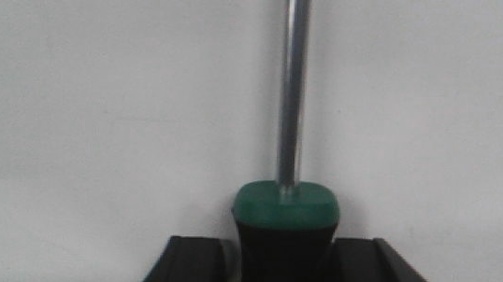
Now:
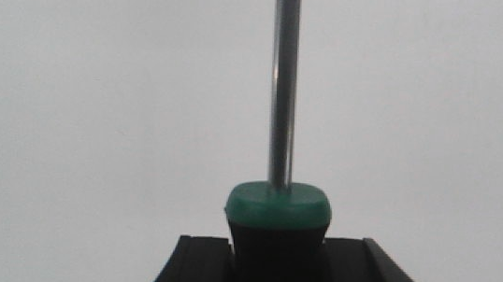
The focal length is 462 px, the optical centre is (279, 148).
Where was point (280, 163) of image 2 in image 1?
moved
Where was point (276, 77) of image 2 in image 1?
moved
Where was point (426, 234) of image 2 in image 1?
out of view
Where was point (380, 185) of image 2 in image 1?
[430, 39]
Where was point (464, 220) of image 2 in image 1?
out of view
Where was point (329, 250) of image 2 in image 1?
on the gripper
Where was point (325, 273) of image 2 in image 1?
on the gripper
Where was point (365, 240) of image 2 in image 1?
on the gripper
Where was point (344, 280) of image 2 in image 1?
on the gripper
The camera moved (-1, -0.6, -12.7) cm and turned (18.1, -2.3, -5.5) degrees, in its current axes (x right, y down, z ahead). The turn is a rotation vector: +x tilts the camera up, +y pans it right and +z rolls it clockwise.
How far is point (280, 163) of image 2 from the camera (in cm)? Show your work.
Same point in image 1: it moved, so can't triangulate
Depth by eye ~ 9.7 cm
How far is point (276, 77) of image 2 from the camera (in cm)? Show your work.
Same point in image 1: it moved, so can't triangulate
Depth by eye ~ 10.5 cm
